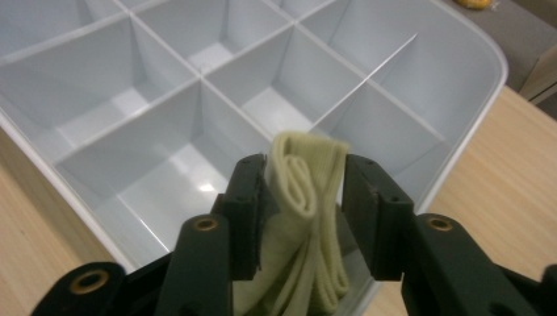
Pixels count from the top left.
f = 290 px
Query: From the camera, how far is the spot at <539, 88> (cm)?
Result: 120.7
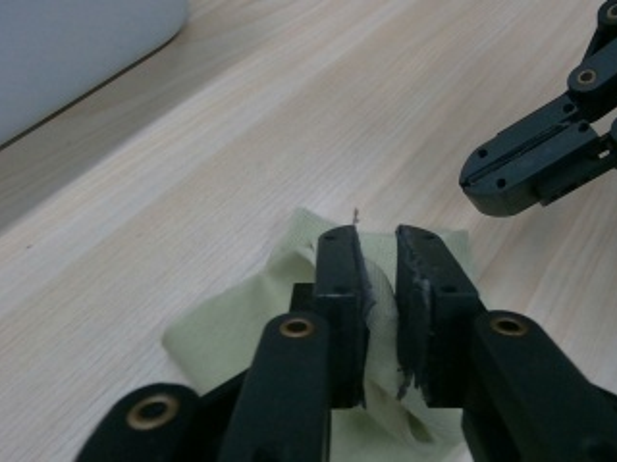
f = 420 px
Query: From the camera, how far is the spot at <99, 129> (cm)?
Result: 18.4
